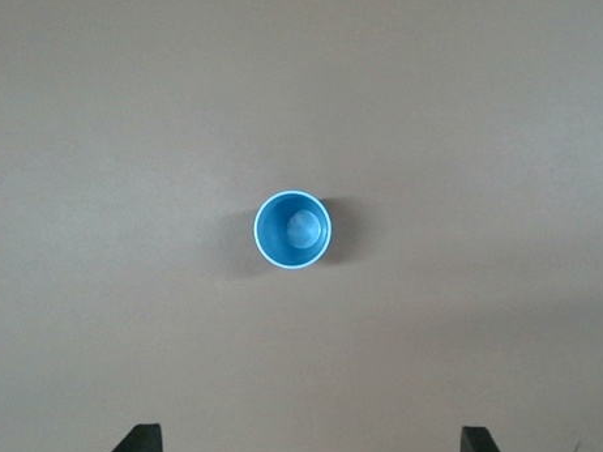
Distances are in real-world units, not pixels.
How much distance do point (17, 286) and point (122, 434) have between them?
0.732ft

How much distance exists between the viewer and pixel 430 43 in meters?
0.601

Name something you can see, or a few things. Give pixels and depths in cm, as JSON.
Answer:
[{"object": "small round light-blue cup", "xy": [293, 229], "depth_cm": 61.3}]

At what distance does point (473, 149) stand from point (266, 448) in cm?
44.9

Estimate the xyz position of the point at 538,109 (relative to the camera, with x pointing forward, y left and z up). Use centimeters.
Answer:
(59.2, -28.3, 13.9)

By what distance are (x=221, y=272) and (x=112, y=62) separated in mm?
278

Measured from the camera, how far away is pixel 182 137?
0.624 m

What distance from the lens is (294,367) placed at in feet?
2.030

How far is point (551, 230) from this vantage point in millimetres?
591

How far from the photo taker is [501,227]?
59.6cm

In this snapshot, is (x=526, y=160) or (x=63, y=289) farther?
(x=63, y=289)

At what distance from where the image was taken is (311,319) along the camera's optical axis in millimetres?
616

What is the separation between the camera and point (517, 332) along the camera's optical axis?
1.956 ft

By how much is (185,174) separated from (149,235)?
8.7 cm

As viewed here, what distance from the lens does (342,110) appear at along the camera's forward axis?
61.0cm

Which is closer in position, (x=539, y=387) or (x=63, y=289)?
(x=539, y=387)

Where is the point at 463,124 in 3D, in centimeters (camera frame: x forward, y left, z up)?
(59.9, -19.4, 12.0)
